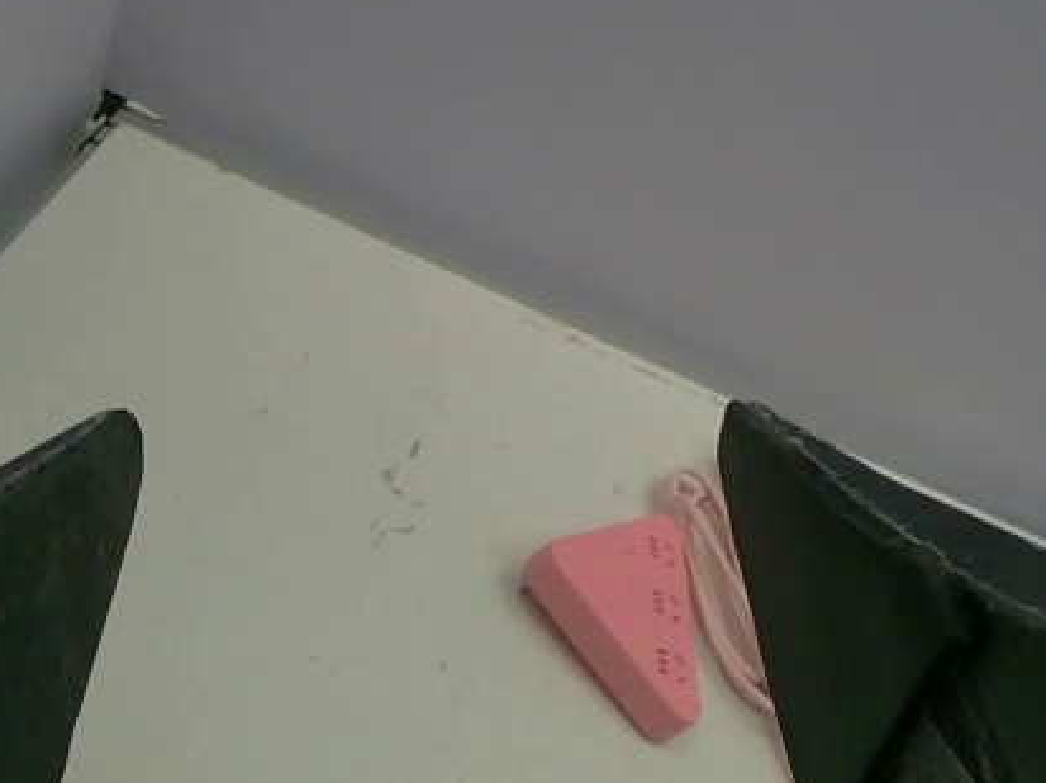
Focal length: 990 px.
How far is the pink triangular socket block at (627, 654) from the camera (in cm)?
58.0
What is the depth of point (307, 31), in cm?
77.3
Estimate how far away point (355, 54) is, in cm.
77.9
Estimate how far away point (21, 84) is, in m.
0.662
